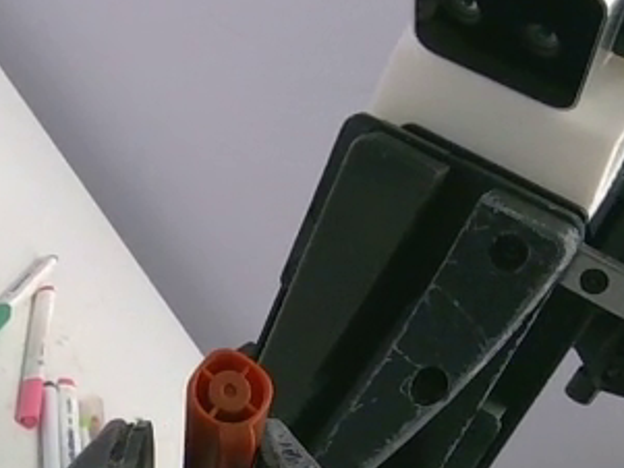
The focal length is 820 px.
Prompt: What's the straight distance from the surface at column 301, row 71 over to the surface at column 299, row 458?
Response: 0.603 m

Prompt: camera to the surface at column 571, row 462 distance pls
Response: 0.690 m

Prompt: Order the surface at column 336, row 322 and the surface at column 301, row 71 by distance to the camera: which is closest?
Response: the surface at column 336, row 322

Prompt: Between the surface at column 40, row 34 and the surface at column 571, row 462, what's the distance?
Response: 0.591 m

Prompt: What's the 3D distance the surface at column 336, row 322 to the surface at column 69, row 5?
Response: 0.622 m

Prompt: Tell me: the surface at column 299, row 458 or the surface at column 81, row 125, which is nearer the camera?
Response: the surface at column 299, row 458

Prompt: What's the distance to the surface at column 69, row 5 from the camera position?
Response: 0.723 m

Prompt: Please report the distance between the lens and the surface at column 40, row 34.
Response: 0.730 m

